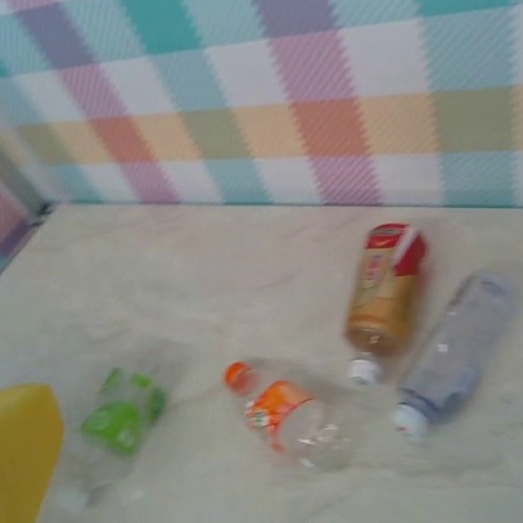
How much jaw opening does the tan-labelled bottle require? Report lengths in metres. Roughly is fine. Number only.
0.07

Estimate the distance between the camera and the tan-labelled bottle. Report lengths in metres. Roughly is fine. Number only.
0.52

